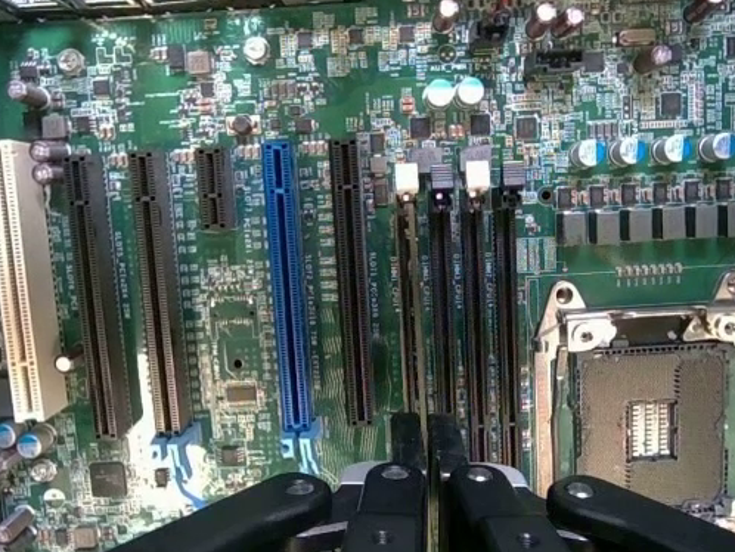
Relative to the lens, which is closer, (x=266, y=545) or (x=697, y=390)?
(x=266, y=545)

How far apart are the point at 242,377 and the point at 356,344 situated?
40mm

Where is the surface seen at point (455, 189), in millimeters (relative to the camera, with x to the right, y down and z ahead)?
(28, -27, 183)

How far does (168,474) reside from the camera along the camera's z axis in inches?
7.81

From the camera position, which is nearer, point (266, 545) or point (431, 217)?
point (266, 545)

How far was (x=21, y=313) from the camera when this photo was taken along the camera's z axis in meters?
0.177

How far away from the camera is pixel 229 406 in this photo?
0.641ft

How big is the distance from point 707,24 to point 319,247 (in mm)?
141

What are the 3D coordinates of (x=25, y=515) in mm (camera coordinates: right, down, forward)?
(-116, 81, 198)

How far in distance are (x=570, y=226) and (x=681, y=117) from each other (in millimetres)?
50

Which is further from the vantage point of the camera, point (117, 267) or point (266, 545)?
point (117, 267)

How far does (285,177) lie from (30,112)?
0.278 ft

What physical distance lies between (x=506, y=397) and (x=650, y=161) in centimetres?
8.9

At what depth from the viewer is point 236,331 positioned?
0.192m

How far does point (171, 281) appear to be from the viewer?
188mm

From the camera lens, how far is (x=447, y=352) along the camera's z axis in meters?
0.190

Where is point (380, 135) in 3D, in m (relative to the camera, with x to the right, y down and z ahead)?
(0.004, -0.045, 0.183)

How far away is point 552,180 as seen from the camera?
0.184 m

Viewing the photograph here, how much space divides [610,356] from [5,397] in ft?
0.649

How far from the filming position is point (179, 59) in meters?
0.182

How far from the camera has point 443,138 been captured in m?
0.183
